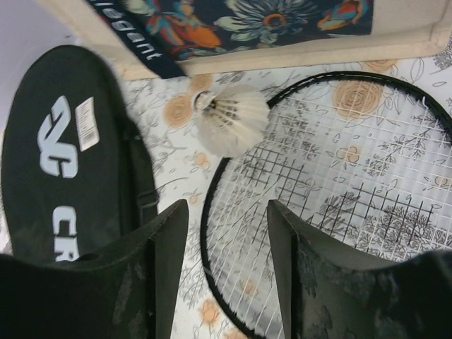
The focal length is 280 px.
[request] tcp to the white feather shuttlecock along the approach axis, how far
(in centimeters)
[reply] 13 cm ahead.
